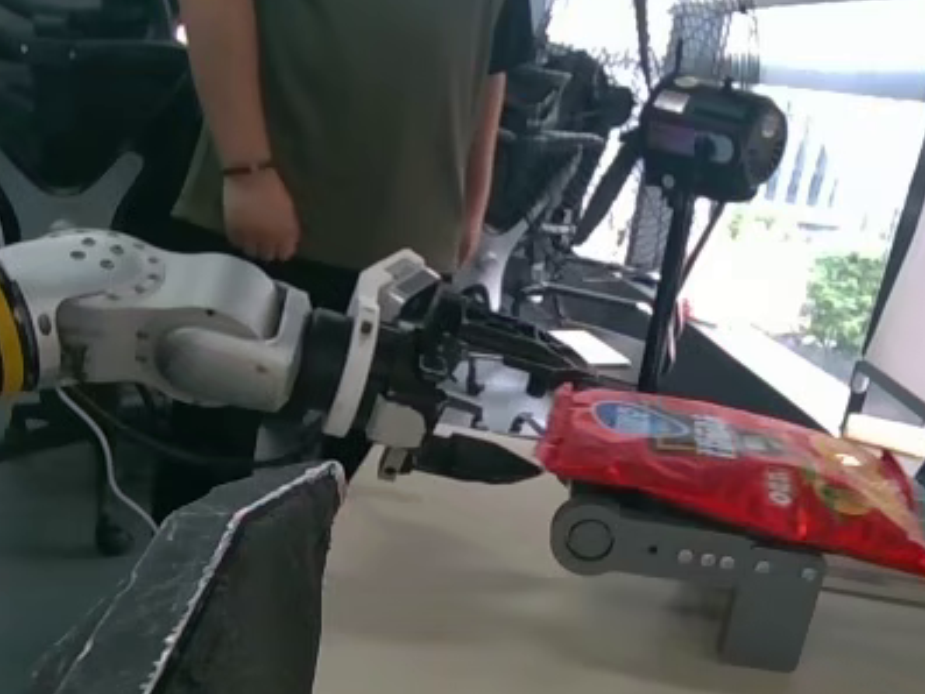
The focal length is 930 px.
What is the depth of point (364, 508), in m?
0.545
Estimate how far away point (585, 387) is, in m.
0.498
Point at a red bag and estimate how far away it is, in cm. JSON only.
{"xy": [781, 483], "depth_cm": 45.3}
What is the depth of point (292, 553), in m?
0.086
